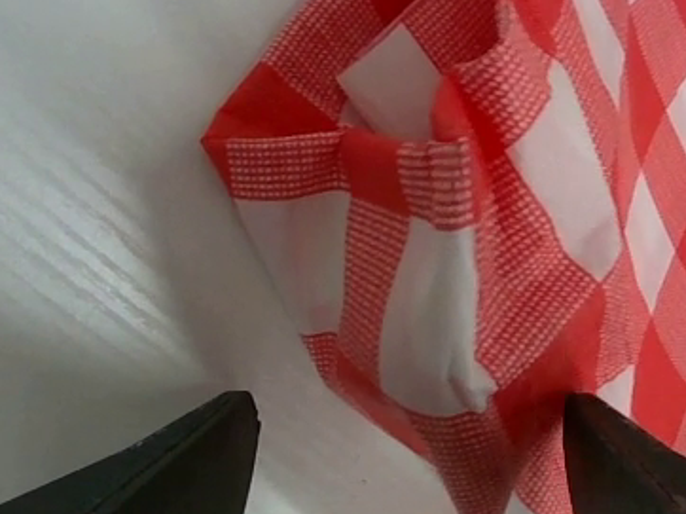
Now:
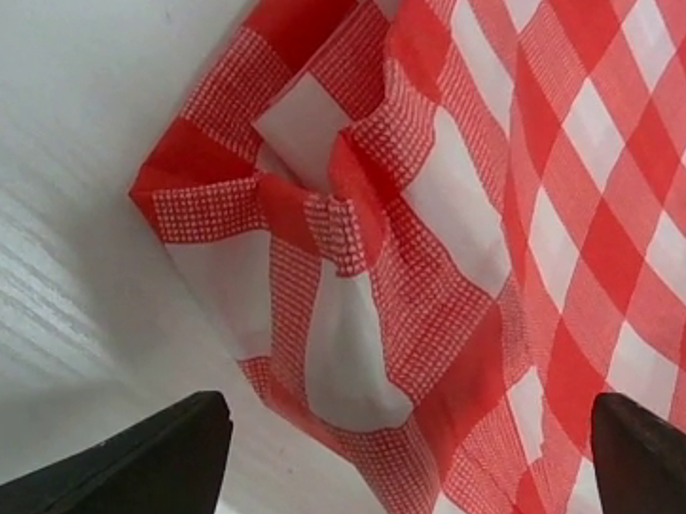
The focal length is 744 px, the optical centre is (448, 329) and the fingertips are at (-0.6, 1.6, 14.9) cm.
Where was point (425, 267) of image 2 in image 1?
[525, 238]
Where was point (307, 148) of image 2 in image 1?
[395, 106]
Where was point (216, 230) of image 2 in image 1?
[292, 187]
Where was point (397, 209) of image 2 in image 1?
[499, 168]
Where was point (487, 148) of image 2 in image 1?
[599, 116]
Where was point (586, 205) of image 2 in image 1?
out of view
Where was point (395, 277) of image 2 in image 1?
[491, 245]
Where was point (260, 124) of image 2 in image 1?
[345, 78]
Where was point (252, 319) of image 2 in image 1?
[322, 290]
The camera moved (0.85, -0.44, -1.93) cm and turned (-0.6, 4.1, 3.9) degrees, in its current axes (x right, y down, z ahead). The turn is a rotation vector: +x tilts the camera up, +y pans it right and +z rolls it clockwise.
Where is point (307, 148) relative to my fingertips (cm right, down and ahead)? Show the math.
In image 1: (395, 106)
Lens distortion: small
Without the rotation = (395, 106) rotated by (0.6, -4.1, -3.9) degrees = (325, 102)
Shift in y = 102 - 148 = -46 px
Pixels from centre = 102 - 329 = -227 px
Depth = (focal length × move down - pixels from centre × move ahead) / shift = (744 × (-0.44) - (-227) × (-1.93)) / (-46) = (-327.36 - 438.11) / (-46) = -765.47 / (-46) = 16.6 cm
Right of the camera = (x - centre x) × depth / focal length = (307 - 448) × 16.6 / 744 = -3.1 cm
Down from the camera = (y - centre y) × depth / focal length = (148 - 329) × 16.6 / 744 = -4.0 cm
From the fingertips = (right, down, depth) - fingertips = (-3.1, -4.0, 16.6) - (-0.6, 1.6, 14.9) = (-2.5, -5.6, 1.7) cm
Between the fingers? no
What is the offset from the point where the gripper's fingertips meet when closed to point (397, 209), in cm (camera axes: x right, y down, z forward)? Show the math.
In image 1: (499, 168)
Lens distortion: small
Without the rotation = (499, 168) rotated by (0.6, -4.1, -3.9) degrees = (434, 159)
Shift in y = 159 - 209 = -50 px
Pixels from centre = 159 - 329 = -170 px
Depth = (focal length × move down - pixels from centre × move ahead) / shift = (744 × (-0.44) - (-170) × (-1.93)) / (-50) = (-327.36 - 328.1) / (-50) = -655.46 / (-50) = 13.1 cm
Right of the camera = (x - centre x) × depth / focal length = (397 - 448) × 13.1 / 744 = -0.9 cm
Down from the camera = (y - centre y) × depth / focal length = (209 - 329) × 13.1 / 744 = -2.1 cm
From the fingertips = (right, down, depth) - fingertips = (-0.9, -2.1, 13.1) - (-0.6, 1.6, 14.9) = (-0.3, -3.7, -1.8) cm
Between the fingers? no
